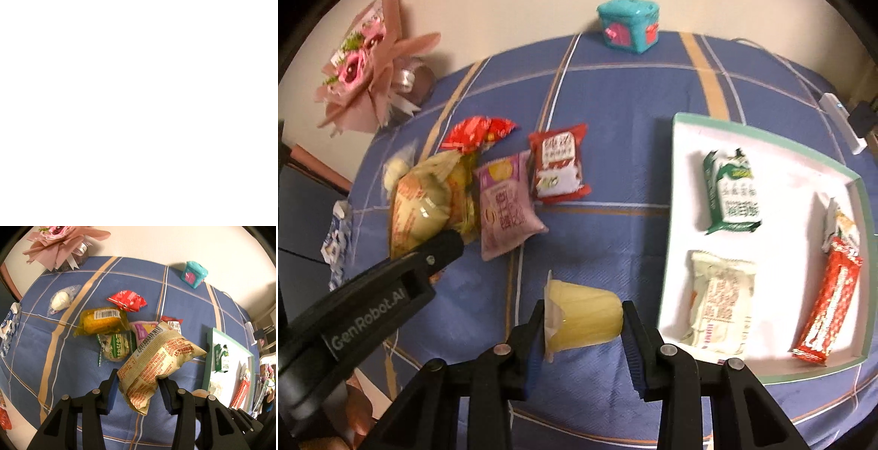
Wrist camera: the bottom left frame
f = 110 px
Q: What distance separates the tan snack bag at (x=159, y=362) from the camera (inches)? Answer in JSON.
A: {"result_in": 3.6}
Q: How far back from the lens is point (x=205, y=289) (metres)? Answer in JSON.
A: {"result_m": 0.322}
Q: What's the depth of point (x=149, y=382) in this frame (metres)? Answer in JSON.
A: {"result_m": 0.092}
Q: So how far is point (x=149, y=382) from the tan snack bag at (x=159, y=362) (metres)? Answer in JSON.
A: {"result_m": 0.020}
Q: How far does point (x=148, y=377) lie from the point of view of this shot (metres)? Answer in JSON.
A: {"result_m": 0.091}
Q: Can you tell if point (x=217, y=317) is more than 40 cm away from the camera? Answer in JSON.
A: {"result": false}
